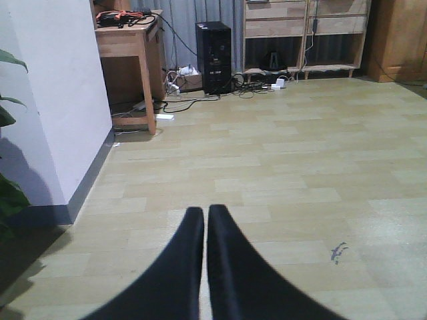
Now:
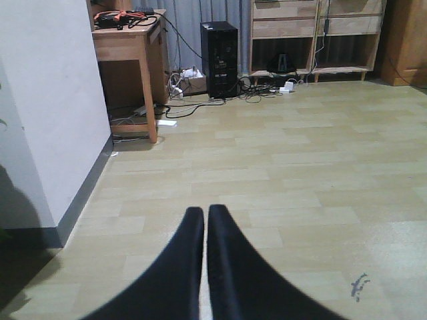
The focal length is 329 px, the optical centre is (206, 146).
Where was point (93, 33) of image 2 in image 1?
[95, 30]
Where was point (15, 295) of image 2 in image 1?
[31, 263]
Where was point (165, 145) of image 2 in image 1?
[164, 136]
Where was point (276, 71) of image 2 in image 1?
[268, 69]
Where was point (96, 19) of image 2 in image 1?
[98, 18]
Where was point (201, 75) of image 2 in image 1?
[197, 73]
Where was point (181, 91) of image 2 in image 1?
[177, 88]
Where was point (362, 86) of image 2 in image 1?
[349, 82]
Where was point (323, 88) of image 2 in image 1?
[313, 84]
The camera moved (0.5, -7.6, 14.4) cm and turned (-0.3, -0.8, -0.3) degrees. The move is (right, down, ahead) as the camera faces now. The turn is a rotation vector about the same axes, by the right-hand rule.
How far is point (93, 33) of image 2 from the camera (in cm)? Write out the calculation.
Same point in image 1: (95, 30)
Lens distortion: small
With the camera's turn undone = (95, 30) rotated by (0.3, 0.8, 0.3) degrees = (101, 28)
Disparity in x = 101 - 93 = 8 px, too small to triangulate
Depth by eye ≈ 186.4 cm
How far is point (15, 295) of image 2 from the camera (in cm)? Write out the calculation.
Same point in image 1: (31, 263)
Lens distortion: small
With the camera's turn undone = (31, 263) rotated by (0.3, 0.8, 0.3) degrees = (37, 259)
Disparity in y = 259 - 295 = -36 px
Pixels from centre = 259 - 146 = 113 px
Depth = (focal length * move down - pixels from centre * move ahead) / disparity = (329 * (-7.6) - 113 * 14.4) / (-36) = (-2500.4 - 1627.2) / (-36) = -4127.6 / (-36) = 114.7 cm
